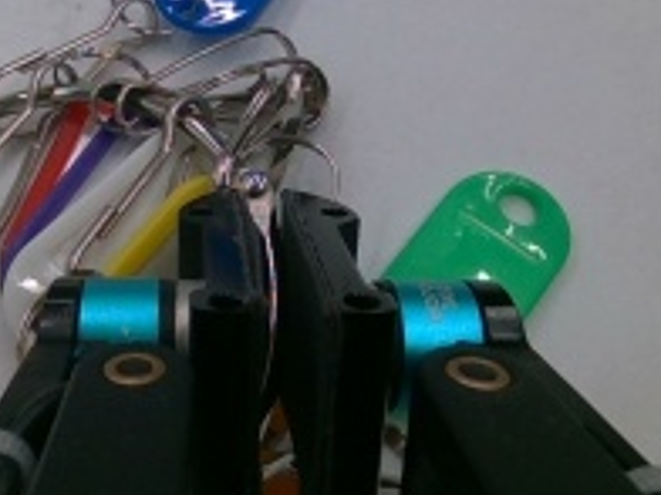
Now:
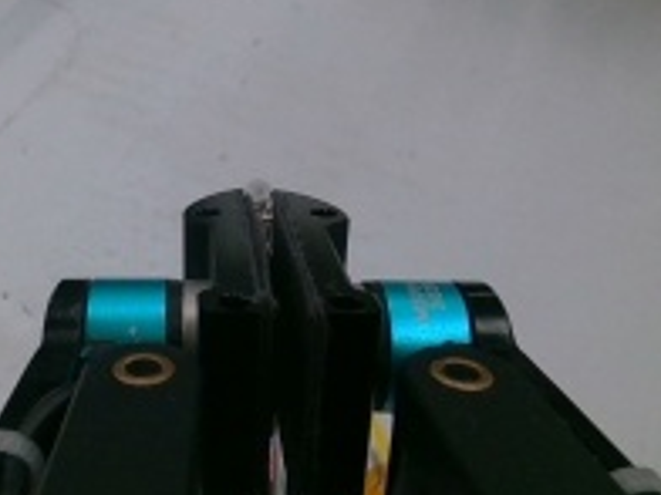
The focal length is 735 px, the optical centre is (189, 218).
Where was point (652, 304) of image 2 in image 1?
out of view
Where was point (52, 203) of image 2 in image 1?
out of view
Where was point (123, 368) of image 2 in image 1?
on the gripper
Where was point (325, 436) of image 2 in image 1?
on the gripper
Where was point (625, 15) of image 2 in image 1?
out of view
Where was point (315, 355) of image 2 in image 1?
on the gripper
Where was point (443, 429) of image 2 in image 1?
on the gripper
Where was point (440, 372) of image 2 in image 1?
on the gripper
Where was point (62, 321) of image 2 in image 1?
on the gripper
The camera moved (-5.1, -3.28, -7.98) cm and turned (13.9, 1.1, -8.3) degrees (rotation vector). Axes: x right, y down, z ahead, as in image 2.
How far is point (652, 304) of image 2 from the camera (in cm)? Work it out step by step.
In image 1: out of view, so can't triangulate
Estimated depth ≈ 23.8 cm
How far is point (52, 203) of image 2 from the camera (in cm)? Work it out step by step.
In image 1: out of view, so can't triangulate
Estimated depth ≈ 25.6 cm
